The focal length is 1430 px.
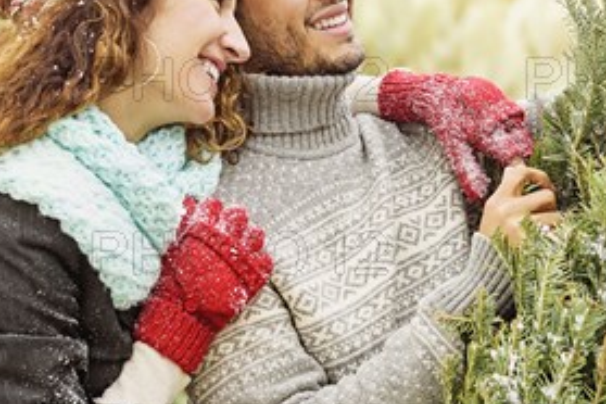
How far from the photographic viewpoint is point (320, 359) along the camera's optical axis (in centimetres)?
231

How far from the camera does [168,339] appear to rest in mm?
2227

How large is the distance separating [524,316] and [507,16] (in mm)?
2986

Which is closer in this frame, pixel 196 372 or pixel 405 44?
pixel 196 372

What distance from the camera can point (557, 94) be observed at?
219cm

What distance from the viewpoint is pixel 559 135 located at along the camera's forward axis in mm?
2072

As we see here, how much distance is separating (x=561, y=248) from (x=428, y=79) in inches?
33.2

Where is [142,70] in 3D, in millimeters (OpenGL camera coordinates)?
(-271, 221, -2407)

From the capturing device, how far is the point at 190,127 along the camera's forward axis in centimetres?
252

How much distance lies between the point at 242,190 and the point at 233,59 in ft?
0.76

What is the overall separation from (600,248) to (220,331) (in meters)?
0.78

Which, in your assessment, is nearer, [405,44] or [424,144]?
[424,144]

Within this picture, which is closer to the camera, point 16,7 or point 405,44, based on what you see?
point 16,7

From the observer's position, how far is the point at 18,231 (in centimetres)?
219

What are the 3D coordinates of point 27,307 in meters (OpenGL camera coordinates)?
(-0.41, -0.16, -2.16)

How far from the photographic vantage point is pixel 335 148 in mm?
2553

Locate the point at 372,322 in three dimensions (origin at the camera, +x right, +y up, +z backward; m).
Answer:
(0.11, -0.19, -2.31)

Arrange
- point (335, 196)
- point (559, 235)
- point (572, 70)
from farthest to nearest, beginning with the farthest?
point (335, 196), point (572, 70), point (559, 235)

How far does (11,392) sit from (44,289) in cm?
16

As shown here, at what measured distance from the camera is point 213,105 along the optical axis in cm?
243

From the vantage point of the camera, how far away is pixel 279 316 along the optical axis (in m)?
2.30

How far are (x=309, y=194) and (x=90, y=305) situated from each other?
1.42 feet

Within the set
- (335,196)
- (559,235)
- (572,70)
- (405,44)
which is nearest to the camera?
(559,235)
